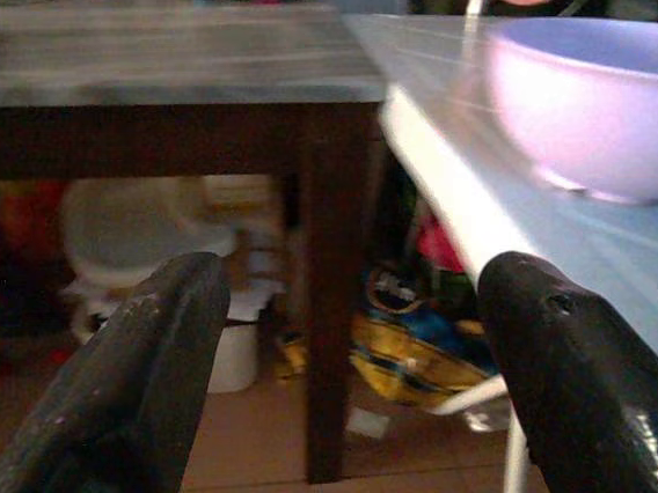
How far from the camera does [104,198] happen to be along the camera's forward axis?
3.051 ft

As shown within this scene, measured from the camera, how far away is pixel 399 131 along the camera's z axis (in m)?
0.367

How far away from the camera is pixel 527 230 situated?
21.3 cm

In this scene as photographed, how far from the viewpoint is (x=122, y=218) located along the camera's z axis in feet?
2.929

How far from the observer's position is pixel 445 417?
2.964 ft

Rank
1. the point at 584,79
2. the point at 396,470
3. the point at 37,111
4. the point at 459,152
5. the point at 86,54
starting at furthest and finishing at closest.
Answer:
the point at 396,470, the point at 86,54, the point at 37,111, the point at 459,152, the point at 584,79

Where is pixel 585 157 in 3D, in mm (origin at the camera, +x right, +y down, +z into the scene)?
(115, -40, 212)

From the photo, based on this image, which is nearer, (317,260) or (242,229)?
(317,260)

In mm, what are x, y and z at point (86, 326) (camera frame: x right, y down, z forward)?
(-408, 136, 788)

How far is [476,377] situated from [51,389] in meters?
0.797

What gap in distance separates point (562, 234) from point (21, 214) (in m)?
0.964

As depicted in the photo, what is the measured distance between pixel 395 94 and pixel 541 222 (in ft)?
0.645

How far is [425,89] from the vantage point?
14.55 inches

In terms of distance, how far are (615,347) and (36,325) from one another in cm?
112.8

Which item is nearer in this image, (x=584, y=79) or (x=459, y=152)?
(x=584, y=79)

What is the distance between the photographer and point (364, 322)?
0.860m

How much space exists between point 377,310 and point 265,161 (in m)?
0.502

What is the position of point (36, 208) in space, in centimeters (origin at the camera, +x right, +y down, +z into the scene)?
(-55.8, -7.2, 89.4)

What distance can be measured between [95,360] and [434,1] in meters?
0.910

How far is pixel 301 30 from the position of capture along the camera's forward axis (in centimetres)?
51.7

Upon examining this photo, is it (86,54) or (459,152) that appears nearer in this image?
(459,152)

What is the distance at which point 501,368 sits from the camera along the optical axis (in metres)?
0.092

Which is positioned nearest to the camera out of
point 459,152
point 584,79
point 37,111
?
point 584,79
